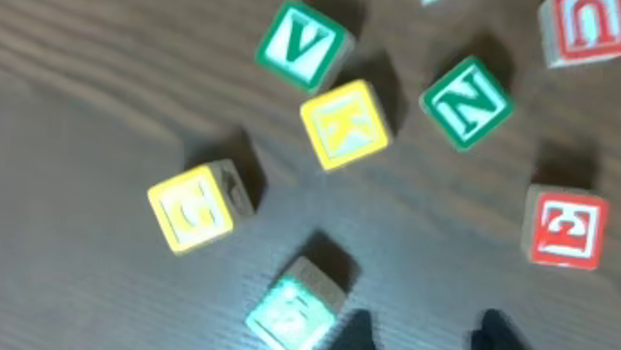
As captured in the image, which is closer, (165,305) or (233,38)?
(233,38)

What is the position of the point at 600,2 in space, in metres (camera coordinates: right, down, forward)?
(0.119, -0.071, 0.221)

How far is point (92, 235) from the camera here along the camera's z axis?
1.024 feet

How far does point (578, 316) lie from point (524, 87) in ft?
0.37

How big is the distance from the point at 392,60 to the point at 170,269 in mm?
148

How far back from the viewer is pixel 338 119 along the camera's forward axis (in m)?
0.25

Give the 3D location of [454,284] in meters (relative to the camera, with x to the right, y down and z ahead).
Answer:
(0.068, 0.052, 0.276)

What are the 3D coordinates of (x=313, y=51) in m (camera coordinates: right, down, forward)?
(0.002, -0.052, 0.249)

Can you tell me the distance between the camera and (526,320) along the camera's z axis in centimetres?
27.0

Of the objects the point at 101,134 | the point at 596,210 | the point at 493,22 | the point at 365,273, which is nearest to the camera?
the point at 596,210

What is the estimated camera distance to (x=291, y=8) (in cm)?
25.0

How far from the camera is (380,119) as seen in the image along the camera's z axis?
247mm

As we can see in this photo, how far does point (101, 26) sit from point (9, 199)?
9.7cm

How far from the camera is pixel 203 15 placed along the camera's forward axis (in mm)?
289

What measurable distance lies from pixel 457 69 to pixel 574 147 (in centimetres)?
7.2

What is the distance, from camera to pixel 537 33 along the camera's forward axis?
0.838ft

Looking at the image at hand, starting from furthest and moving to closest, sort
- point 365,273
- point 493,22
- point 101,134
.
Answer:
point 101,134
point 365,273
point 493,22

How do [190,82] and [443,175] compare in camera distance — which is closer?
[443,175]

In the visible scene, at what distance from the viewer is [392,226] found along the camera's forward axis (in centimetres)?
27.9

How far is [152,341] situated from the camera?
1.021ft

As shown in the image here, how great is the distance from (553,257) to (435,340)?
0.07 m

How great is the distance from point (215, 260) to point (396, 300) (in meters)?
0.09

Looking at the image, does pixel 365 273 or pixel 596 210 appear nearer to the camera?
pixel 596 210
